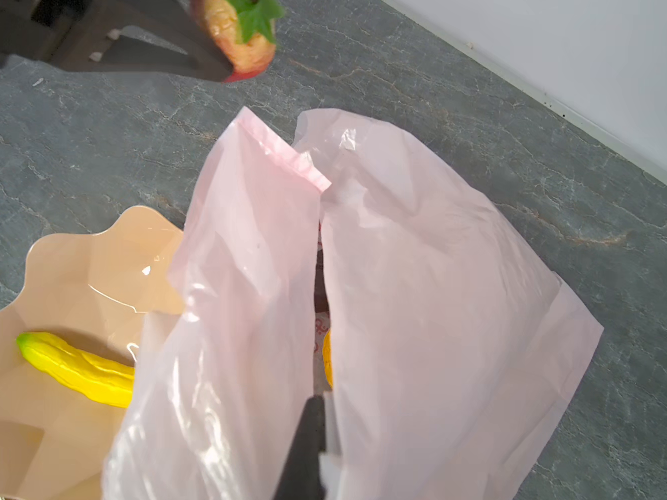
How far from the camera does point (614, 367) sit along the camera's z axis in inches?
14.55

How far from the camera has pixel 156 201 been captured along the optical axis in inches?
15.94

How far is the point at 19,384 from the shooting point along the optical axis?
11.81 inches

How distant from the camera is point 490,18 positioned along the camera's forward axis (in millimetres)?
460

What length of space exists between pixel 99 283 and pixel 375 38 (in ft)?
1.582

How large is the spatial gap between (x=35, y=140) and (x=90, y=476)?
39.3 centimetres

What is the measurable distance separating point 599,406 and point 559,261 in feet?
0.462

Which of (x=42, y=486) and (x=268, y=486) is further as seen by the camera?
(x=42, y=486)

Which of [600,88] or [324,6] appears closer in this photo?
[600,88]

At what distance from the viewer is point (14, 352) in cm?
30.1

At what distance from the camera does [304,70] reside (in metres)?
0.480

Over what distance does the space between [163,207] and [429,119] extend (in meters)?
0.363

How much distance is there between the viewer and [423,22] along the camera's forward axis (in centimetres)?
51.7

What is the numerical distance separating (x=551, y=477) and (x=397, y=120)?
397 mm

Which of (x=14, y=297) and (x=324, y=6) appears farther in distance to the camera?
(x=324, y=6)

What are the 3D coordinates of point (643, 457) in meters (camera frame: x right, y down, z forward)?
(0.291, 0.181, 0.345)

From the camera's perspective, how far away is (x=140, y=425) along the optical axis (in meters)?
0.084

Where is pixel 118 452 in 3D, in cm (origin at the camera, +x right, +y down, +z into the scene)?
(-5.3, 4.6, 8.3)

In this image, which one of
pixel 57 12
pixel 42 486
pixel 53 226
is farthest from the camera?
pixel 53 226

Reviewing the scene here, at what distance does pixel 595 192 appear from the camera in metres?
0.434

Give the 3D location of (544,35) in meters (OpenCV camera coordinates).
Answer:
(0.269, -0.257, 0.432)

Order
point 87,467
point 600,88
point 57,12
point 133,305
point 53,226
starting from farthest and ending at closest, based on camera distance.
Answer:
point 600,88 > point 53,226 > point 133,305 > point 87,467 > point 57,12

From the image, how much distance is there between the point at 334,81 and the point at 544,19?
10.68 inches
